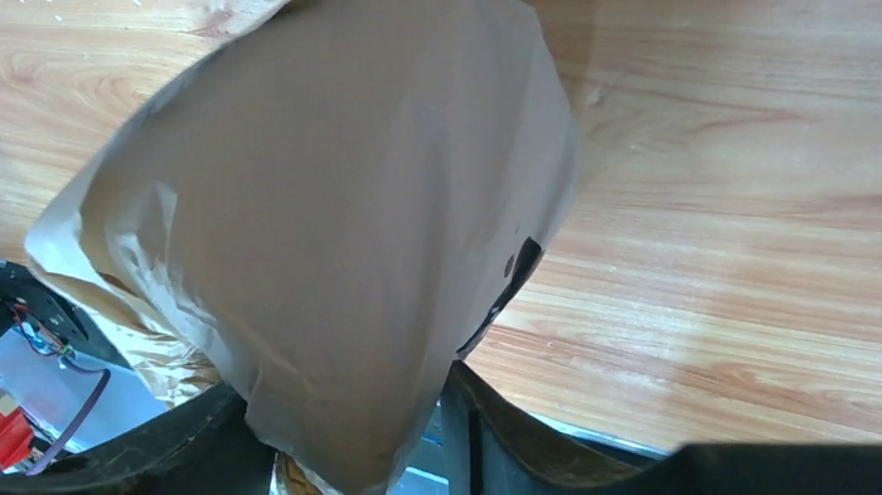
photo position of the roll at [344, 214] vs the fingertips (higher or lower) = higher
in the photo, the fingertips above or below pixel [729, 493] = above
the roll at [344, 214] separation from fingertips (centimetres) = 5.6
